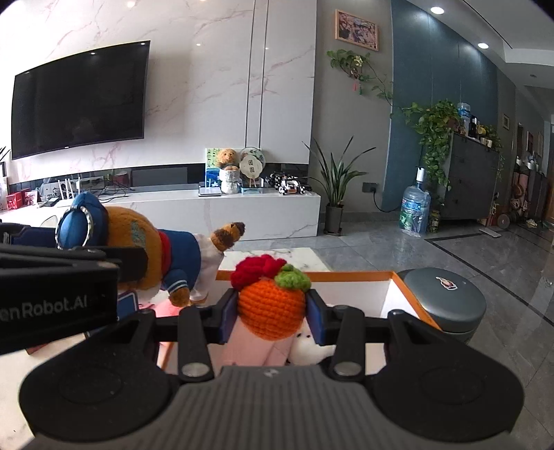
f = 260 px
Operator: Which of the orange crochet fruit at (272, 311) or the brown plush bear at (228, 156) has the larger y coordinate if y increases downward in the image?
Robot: the orange crochet fruit
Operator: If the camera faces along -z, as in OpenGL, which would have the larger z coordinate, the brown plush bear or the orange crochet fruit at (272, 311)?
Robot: the orange crochet fruit
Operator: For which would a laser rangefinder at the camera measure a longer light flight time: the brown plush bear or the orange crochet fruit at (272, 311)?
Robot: the brown plush bear
